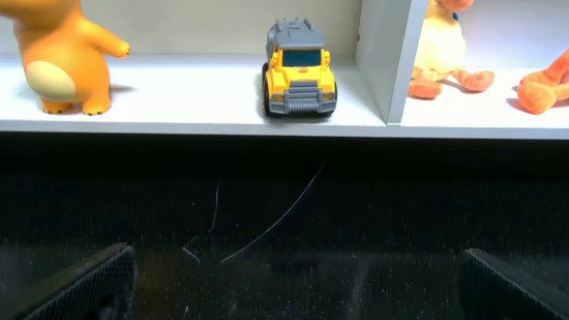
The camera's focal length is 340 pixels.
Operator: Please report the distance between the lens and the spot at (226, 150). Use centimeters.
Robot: 43.7 cm
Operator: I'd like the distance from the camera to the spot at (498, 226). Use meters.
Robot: 0.328 m
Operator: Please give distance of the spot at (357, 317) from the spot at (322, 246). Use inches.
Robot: 2.8 in
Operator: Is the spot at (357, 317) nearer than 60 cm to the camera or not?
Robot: Yep
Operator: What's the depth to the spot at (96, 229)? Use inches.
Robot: 12.3 in
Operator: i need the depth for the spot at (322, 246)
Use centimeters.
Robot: 30.0 cm
